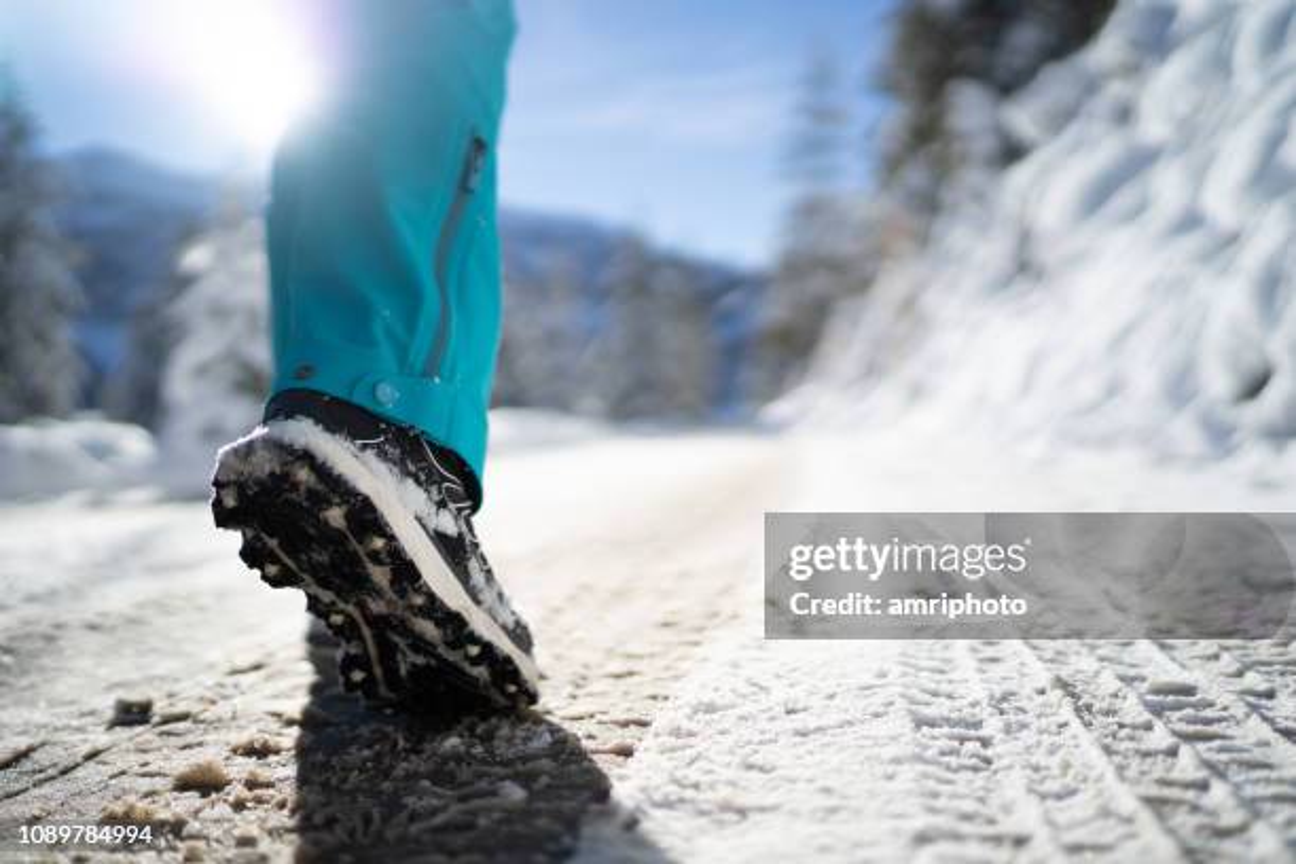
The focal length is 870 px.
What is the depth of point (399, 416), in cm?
56.0
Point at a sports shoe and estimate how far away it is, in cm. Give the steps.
Pixel: (378, 551)
Edges: (263, 424), (513, 704)
Size in the image = sqrt((513 - 263)^2 + (704 - 424)^2) = 375 px
True size ≈ 23.4 cm
Distance from the camera = focal length * true size / size in the image = 870 * 23.4 / 375 = 54.3 cm
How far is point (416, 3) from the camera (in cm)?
58.0
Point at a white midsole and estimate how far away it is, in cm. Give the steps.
Pixel: (397, 526)
Edges: (295, 420), (536, 687)
Size in the image = sqrt((536 - 295)^2 + (687 - 420)^2) = 360 px
True size ≈ 22.1 cm
Distance from the camera = focal length * true size / size in the image = 870 * 22.1 / 360 = 53.4 cm
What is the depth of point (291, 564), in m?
0.54
